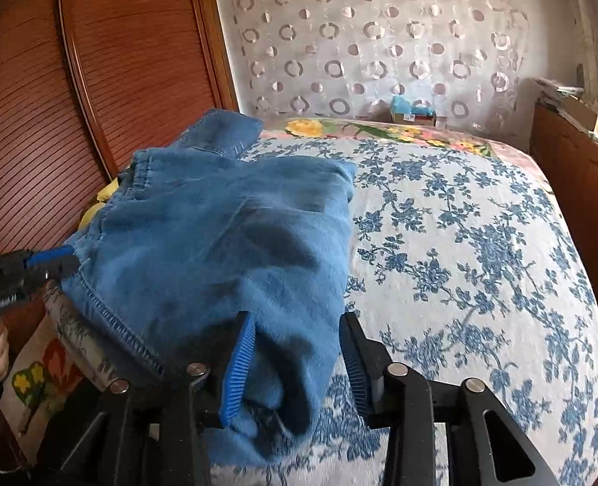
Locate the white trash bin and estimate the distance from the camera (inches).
Not in view.
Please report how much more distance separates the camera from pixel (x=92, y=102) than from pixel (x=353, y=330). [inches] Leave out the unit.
16.5
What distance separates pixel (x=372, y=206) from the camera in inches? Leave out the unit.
12.6
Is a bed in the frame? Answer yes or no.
Yes.
